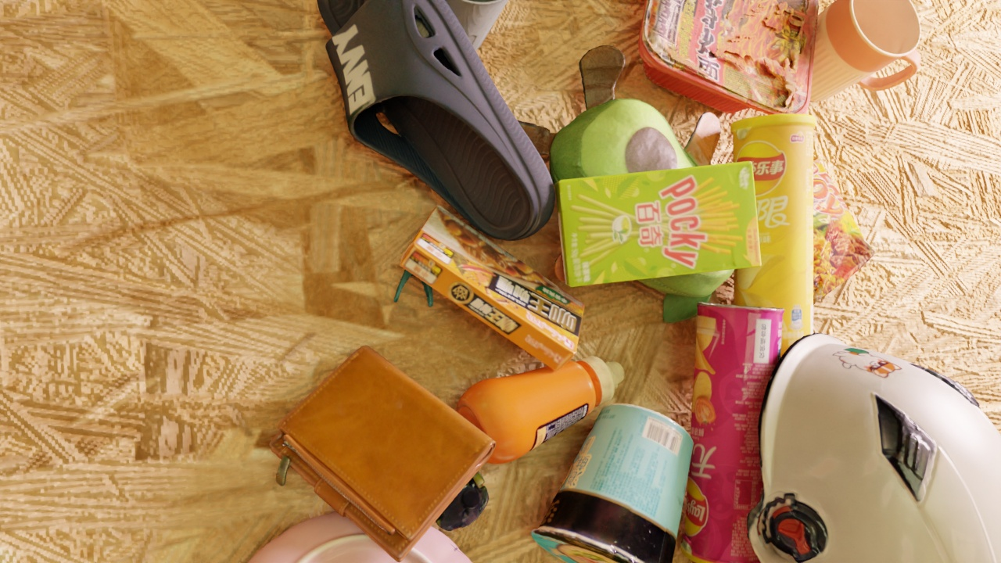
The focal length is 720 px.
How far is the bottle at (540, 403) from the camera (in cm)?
58.2
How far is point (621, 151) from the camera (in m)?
0.583
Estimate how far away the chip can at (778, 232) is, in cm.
64.5
